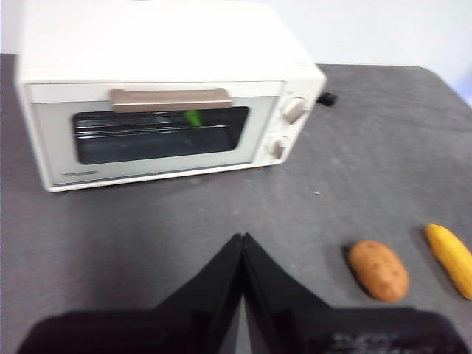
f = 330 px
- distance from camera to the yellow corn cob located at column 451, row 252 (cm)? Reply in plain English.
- Around 53.2 cm.
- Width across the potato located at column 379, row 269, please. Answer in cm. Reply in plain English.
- That'd be about 6.1 cm.
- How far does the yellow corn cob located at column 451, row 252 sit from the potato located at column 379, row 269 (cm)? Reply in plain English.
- It's about 16.2 cm.
